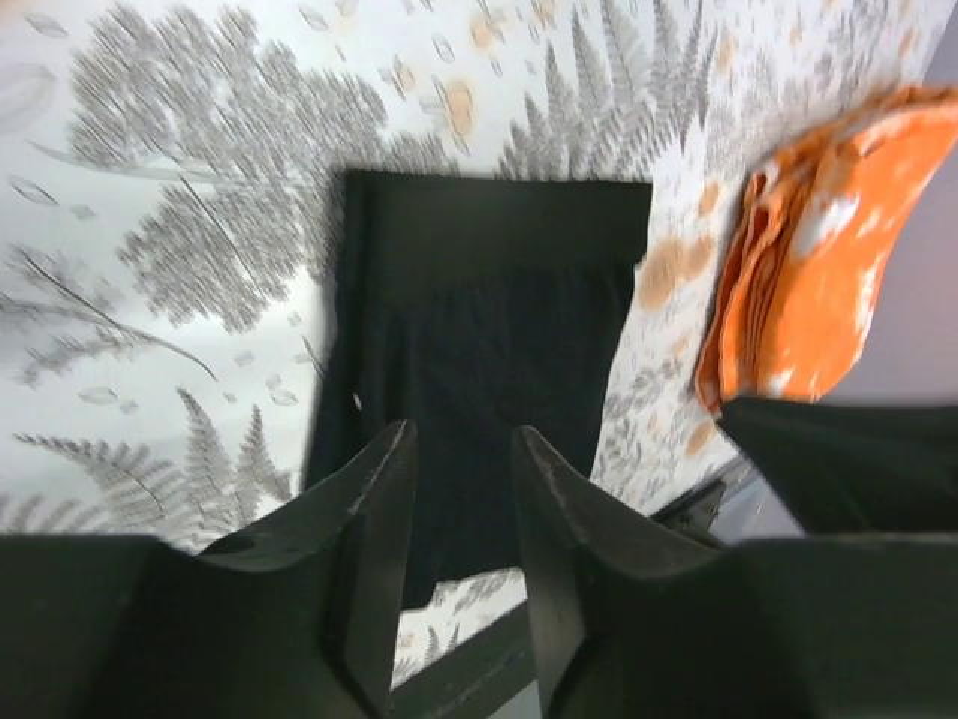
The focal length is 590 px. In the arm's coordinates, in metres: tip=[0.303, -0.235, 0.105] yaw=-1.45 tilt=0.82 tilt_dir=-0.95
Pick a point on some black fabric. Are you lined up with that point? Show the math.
Black fabric: pixel (484, 292)
Going straight down, the gripper lands at: (295, 325)
Offset right in the picture ≈ 0.077 m
Offset up in the picture ≈ -0.005 m (measured parallel to the ground, though from here the point appears above the landing spot)
Picture right, in the arm's axes = (cos(yaw), sin(yaw)) = (cos(-1.45), sin(-1.45)) = (0.121, -0.993)
Picture up, in the arm's axes = (-sin(yaw), cos(yaw)) = (0.993, 0.121)
Move = offset right × picture right + offset up × picture up = 0.077 × (0.121, -0.993) + (-0.005) × (0.993, 0.121) = (0.004, -0.077) m
Goal = tip + move = (0.303, -0.235) + (0.004, -0.077) = (0.307, -0.312) m
Length of the move = √(0.004² + (-0.077)²) = 0.077 m
Lined up (within 0.02 m)? 0.077 ≥ 0.02, so no
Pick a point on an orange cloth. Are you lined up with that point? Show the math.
Orange cloth: pixel (827, 208)
Going straight down, the gripper lands at: (295, 325)
Offset right in the picture ≈ 0.320 m
Offset up in the picture ≈ -0.004 m
Picture right, in the arm's axes = (cos(yaw), sin(yaw)) = (cos(-1.45), sin(-1.45)) = (0.121, -0.993)
Picture up, in the arm's axes = (-sin(yaw), cos(yaw)) = (0.993, 0.121)
Move = offset right × picture right + offset up × picture up = 0.320 × (0.121, -0.993) + (-0.004) × (0.993, 0.121) = (0.035, -0.318) m
Goal = tip + move = (0.303, -0.235) + (0.035, -0.318) = (0.338, -0.553) m
Length of the move = √(0.035² + (-0.318)²) = 0.320 m
Lined up (within 0.02 m)? 0.320 ≥ 0.02, so no
